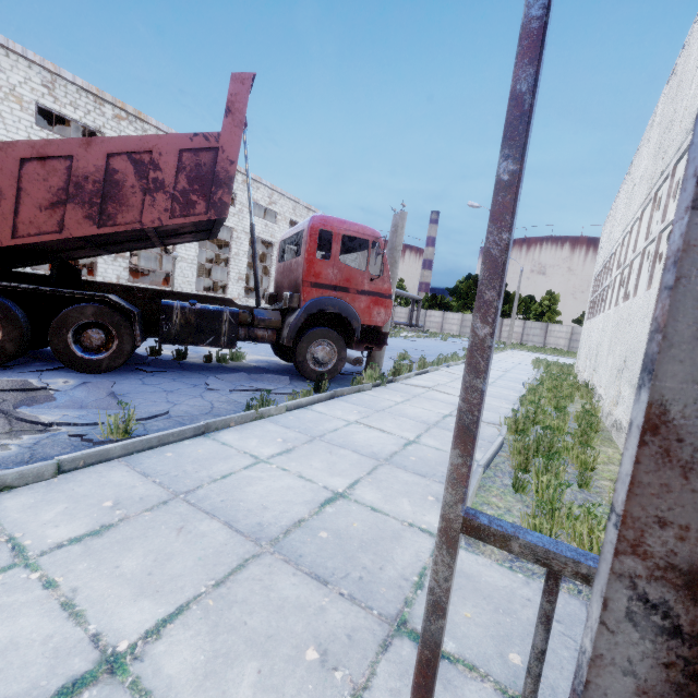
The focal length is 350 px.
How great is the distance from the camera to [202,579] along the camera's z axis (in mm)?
2141

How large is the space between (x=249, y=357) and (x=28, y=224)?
590 cm

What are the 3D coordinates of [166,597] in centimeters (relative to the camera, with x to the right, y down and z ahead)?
(-104, 141, 199)

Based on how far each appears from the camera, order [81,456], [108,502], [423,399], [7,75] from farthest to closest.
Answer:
[7,75] > [423,399] > [81,456] > [108,502]

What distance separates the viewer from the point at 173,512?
2754 millimetres

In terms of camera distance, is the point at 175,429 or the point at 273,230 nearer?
the point at 175,429

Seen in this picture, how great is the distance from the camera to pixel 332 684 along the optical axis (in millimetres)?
1638

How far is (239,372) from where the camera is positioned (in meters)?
7.82

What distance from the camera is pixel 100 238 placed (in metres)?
6.49

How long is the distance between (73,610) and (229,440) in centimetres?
245

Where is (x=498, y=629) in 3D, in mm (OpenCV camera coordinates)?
(883, 1653, 2055)

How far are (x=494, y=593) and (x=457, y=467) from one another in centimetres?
174

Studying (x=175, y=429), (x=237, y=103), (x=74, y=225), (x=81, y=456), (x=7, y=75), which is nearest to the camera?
(x=81, y=456)

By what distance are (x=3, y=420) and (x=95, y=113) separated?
69.7 feet

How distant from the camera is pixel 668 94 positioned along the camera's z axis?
25.4ft

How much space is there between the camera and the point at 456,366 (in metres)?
15.0

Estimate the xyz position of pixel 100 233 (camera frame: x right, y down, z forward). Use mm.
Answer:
(-4193, -1945, 5898)

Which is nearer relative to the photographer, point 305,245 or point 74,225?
point 74,225

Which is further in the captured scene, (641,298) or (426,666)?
(641,298)

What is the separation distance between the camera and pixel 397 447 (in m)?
4.74

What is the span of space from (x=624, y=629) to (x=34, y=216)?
25.5ft

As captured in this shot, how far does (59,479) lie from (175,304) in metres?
4.02

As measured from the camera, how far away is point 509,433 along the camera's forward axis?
5.96 metres
